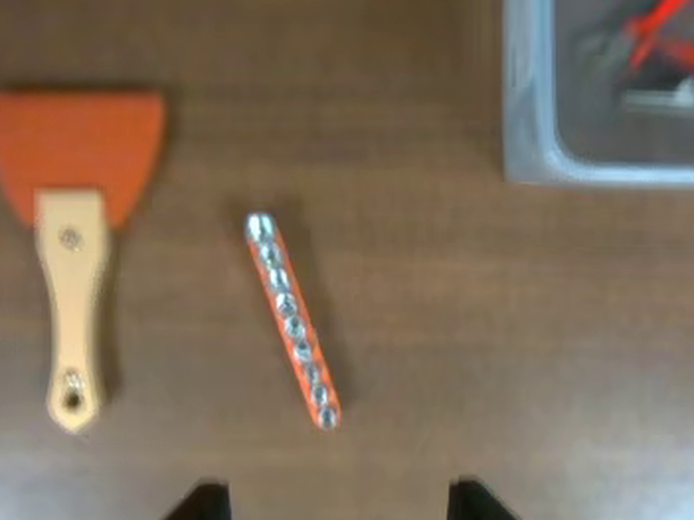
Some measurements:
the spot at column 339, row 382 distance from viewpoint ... 36.2 centimeters
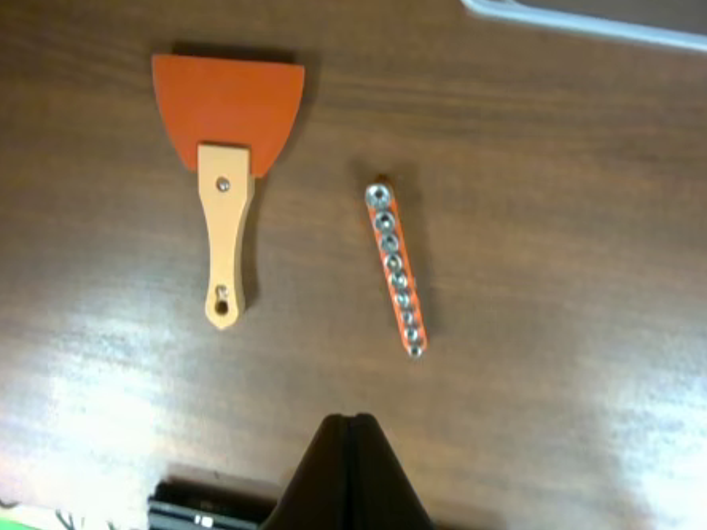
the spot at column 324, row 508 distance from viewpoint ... 6.3 centimeters
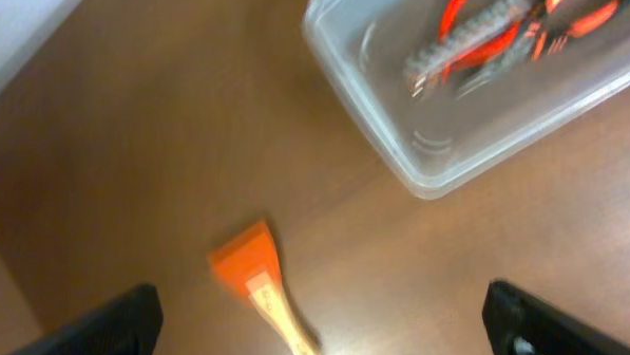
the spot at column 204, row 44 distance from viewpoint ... 42.0 centimeters
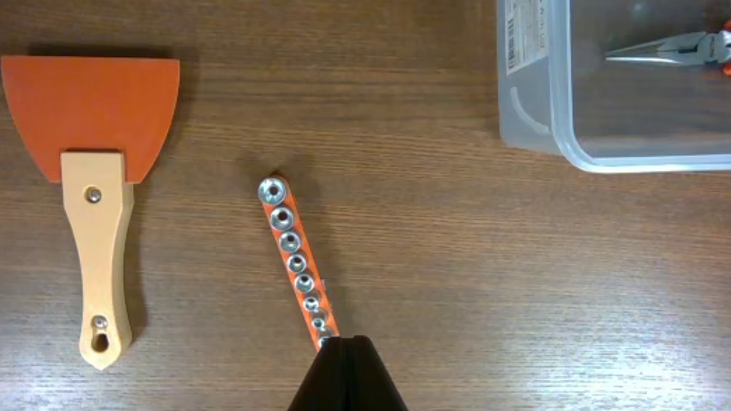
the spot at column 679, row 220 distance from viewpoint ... 29.7 centimeters
